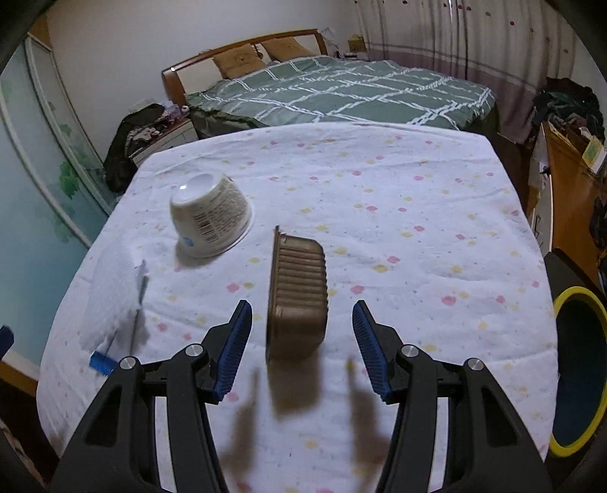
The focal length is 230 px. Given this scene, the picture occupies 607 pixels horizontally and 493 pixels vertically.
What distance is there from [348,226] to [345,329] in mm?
94

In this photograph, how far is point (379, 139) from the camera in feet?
0.887

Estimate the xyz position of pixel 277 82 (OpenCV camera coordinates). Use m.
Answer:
(-0.189, -1.327, 1.516)

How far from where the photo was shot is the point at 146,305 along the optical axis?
0.189 metres

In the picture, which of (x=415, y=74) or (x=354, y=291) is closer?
(x=354, y=291)

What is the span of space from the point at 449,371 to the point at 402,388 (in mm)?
24

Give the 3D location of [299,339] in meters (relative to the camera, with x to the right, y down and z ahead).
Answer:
(-0.001, 0.043, 0.103)

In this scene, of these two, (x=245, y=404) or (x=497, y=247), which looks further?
(x=497, y=247)

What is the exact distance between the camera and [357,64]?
1644mm

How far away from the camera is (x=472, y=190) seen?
0.203m

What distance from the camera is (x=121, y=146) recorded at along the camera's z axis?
1.370 metres

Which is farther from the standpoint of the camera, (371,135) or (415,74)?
(415,74)

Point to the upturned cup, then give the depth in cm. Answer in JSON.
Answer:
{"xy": [210, 215], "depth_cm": 19.7}

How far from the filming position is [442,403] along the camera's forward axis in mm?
102

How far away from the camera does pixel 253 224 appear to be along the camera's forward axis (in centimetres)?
23.0

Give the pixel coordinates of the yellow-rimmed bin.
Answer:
(576, 291)

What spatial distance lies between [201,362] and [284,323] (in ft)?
0.136

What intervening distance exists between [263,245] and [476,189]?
23.9cm

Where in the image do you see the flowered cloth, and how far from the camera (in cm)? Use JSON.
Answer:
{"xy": [417, 190], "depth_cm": 22.0}

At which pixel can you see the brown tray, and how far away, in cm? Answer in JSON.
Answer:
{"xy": [297, 287], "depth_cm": 10.9}

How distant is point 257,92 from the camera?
52.71 inches
